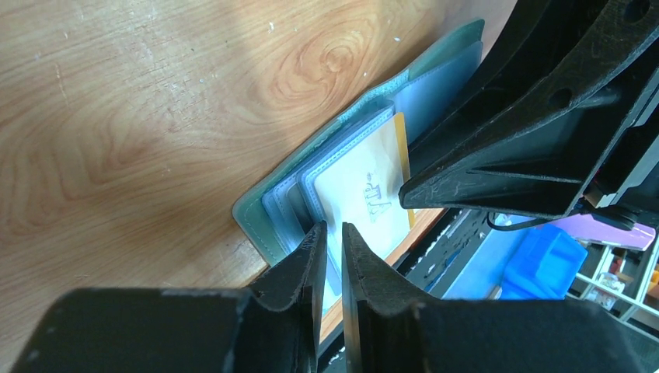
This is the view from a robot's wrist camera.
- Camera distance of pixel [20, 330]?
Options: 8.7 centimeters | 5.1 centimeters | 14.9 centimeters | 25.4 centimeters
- 8.7 centimeters
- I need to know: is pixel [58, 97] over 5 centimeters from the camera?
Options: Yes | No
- Yes
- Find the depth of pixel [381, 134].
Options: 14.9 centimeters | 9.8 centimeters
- 14.9 centimeters
